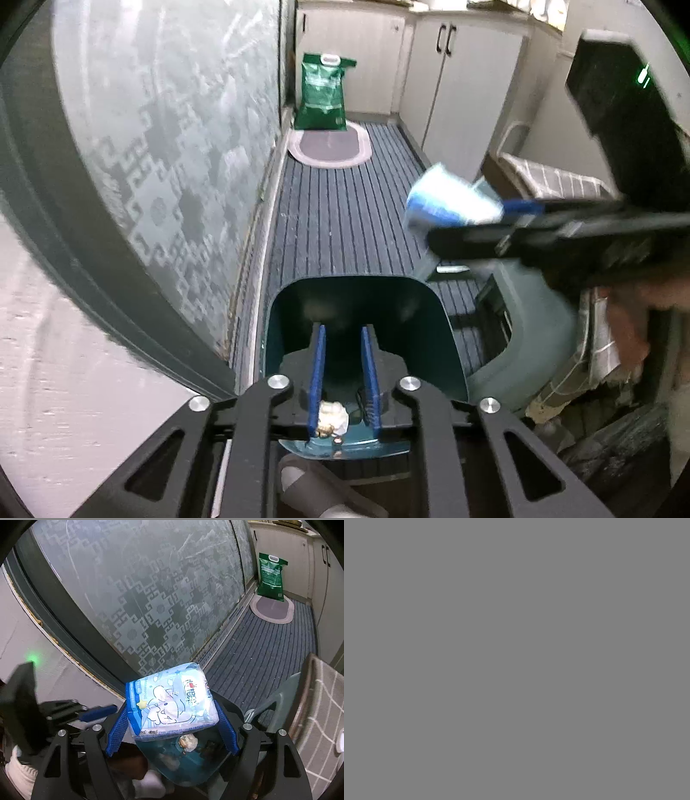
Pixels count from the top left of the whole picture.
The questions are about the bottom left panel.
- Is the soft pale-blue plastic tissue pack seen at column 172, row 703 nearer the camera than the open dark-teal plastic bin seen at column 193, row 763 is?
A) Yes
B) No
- A)
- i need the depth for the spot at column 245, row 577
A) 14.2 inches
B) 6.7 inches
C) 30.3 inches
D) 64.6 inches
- C)
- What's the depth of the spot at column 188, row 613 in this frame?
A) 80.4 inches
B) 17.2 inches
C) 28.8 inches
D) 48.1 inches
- B)
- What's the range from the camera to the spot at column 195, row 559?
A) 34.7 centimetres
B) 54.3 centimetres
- A)
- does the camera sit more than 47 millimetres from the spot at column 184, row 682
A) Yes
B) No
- A)
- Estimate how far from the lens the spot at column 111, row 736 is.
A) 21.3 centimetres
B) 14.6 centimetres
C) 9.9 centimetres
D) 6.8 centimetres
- D)
